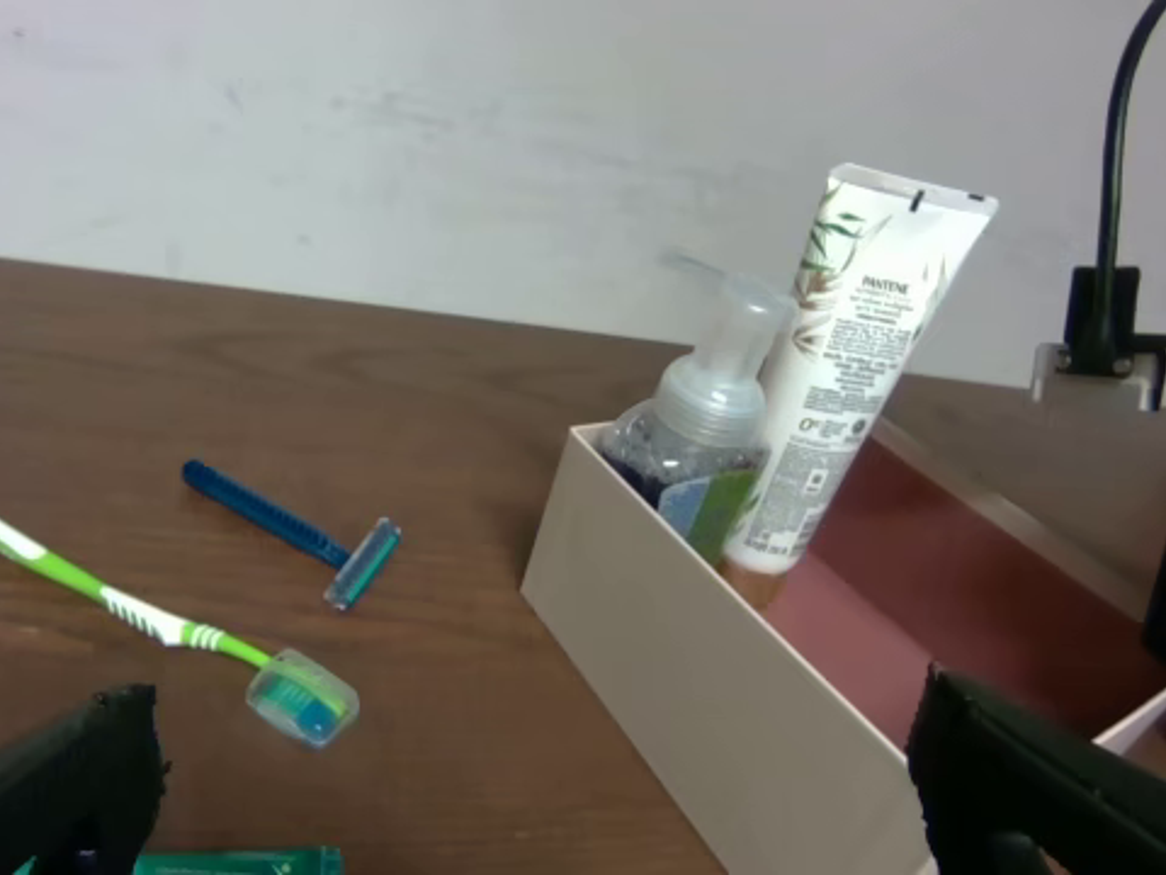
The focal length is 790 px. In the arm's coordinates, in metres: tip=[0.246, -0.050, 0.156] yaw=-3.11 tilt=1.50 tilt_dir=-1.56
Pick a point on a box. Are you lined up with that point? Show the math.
Box: at (761, 701)
Going straight down, the gripper lands: below the image
Gap right in the image ≈ 0.108 m
Gap up in the image ≈ 0.114 m
Image right, in the arm's axes = (cos(yaw), sin(yaw)) = (cos(-3.11), sin(-3.11)) = (-1.000, -0.032)
Image up, in the arm's axes = (-sin(yaw), cos(yaw)) = (0.032, -1.000)
Move = gap right · image right + gap up · image up = 0.108 · (-1.000, -0.032) + 0.114 · (0.032, -1.000) = (-0.104, -0.117) m
Goal = tip + move = (0.246, -0.050) + (-0.104, -0.117) = (0.142, -0.167) m
Distance to move = √((-0.104)² + (-0.117)²) = 0.157 m
Lined up (within 0.02 m)? 0.157 ≥ 0.02, so no
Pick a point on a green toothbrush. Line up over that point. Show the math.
Green toothbrush: at (302, 696)
Going straight down, the gripper lands: below the image
Gap right in the image ≈ -0.040 m
Gap up in the image ≈ 0.136 m
Image right, in the arm's axes = (cos(yaw), sin(yaw)) = (cos(-3.11), sin(-3.11)) = (-1.000, -0.032)
Image up, in the arm's axes = (-sin(yaw), cos(yaw)) = (0.032, -1.000)
Move = gap right · image right + gap up · image up = -0.040 · (-1.000, -0.032) + 0.136 · (0.032, -1.000) = (0.044, -0.135) m
Goal = tip + move = (0.246, -0.050) + (0.044, -0.135) = (0.290, -0.185) m
Distance to move = √(0.044² + (-0.135)²) = 0.142 m
Already lined up (within 0.02 m)? 0.142 ≥ 0.02, so no
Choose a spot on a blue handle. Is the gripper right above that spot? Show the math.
Blue handle: at (307, 538)
Going straight down, the gripper lands: below the image
Gap right in the image ≈ -0.059 m
Gap up in the image ≈ 0.227 m
Image right, in the arm's axes = (cos(yaw), sin(yaw)) = (cos(-3.11), sin(-3.11)) = (-1.000, -0.032)
Image up, in the arm's axes = (-sin(yaw), cos(yaw)) = (0.032, -1.000)
Move = gap right · image right + gap up · image up = -0.059 · (-1.000, -0.032) + 0.227 · (0.032, -1.000) = (0.066, -0.225) m
Goal = tip + move = (0.246, -0.050) + (0.066, -0.225) = (0.312, -0.275) m
Distance to move = √(0.066² + (-0.225)²) = 0.234 m
Lined up (within 0.02 m)? 0.234 ≥ 0.02, so no
